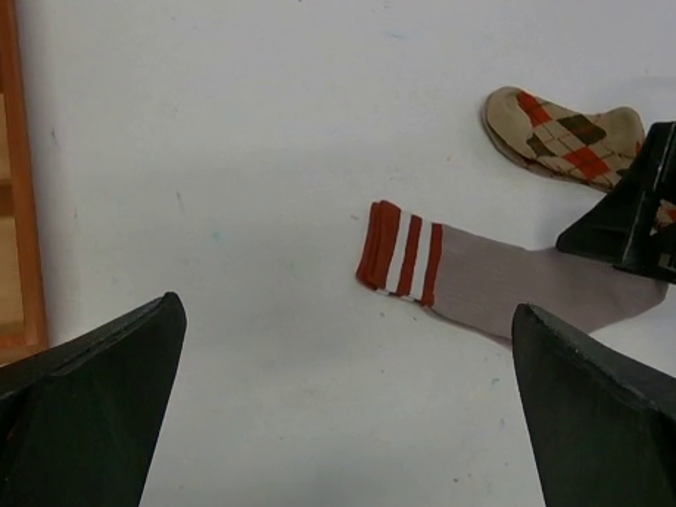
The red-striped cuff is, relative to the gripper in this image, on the right.
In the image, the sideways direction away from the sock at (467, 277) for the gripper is left.
